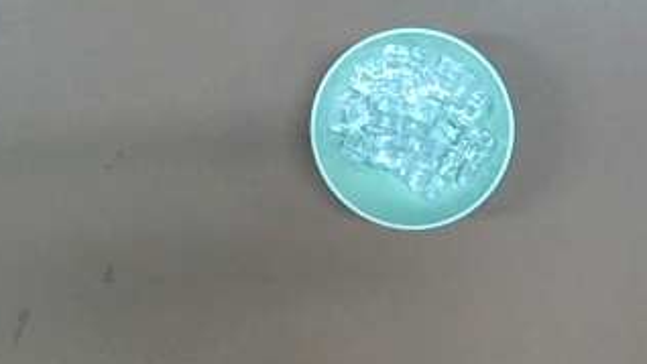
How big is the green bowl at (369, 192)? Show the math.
Actual size ≈ 13.6 cm
Edge pixels: (310, 129), (513, 129)
Size in the image = 513 − 310 = 203 px
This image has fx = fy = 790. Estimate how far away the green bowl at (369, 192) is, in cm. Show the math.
Distance from the camera = focal length × actual size / size in the image = 790 × 13.6 / 203 = 52.9 cm
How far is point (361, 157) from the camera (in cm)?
55.2
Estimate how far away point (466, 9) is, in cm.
55.8
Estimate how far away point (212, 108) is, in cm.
57.3
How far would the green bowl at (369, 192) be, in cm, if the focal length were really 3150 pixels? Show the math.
Distance from the camera = focal length × actual size / size in the image = 3150 × 13.6 / 203 = 211.0 cm
